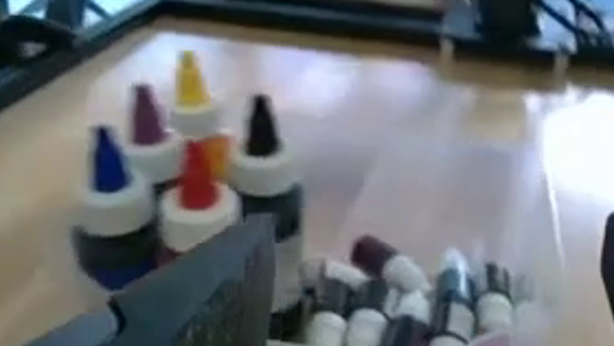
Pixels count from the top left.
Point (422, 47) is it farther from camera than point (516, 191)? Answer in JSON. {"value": true}
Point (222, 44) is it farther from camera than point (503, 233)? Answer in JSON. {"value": true}
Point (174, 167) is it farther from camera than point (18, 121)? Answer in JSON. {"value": false}
